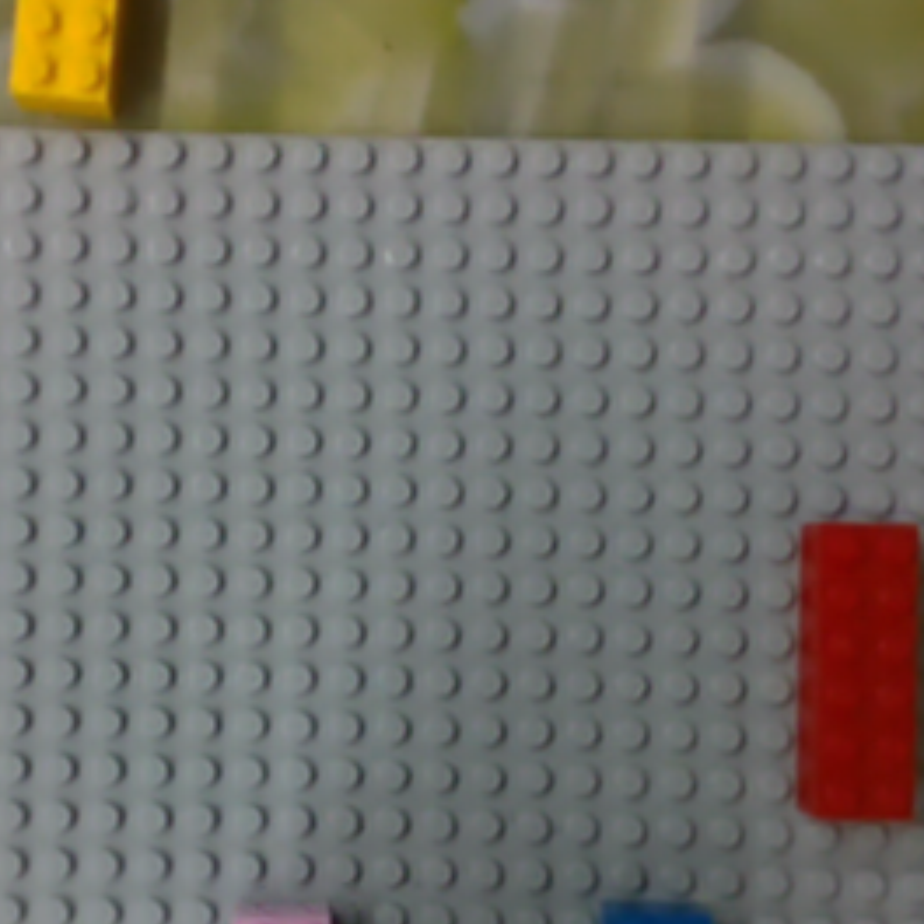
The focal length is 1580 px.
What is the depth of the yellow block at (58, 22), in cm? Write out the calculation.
Real span ≈ 1.6 cm
Edge pixels: (15, 19), (116, 27)
Span in the image = √((116 − 15)² + (27 − 19)²) = 101 px
Distance = focal length × real span ÷ span in the image = 1580 × 1.6 ÷ 101 = 25.0 cm
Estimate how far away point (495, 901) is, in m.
0.260
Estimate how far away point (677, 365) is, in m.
0.261
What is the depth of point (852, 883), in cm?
26.0
